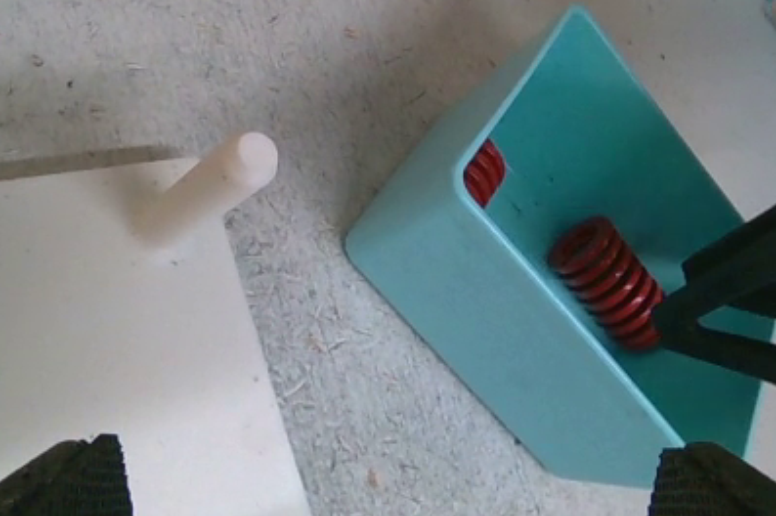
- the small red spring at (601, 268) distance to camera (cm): 30.4
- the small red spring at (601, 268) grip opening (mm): 28
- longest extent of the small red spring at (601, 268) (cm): 5.6
